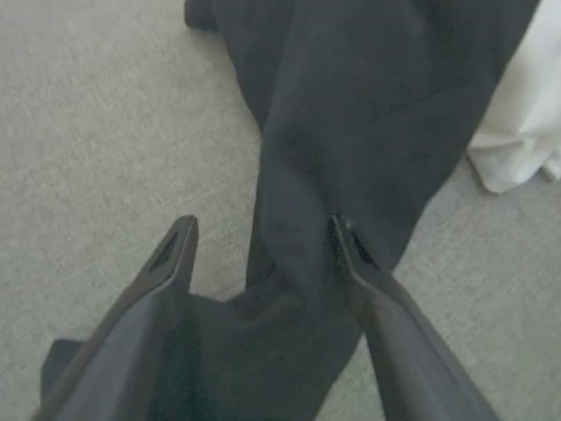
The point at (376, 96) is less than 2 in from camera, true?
no
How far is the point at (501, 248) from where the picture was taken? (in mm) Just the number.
146
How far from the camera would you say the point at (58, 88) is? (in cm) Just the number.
17.8
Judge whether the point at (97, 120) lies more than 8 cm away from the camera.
yes
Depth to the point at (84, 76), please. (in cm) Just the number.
18.0
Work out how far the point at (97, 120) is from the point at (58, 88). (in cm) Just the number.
3.9
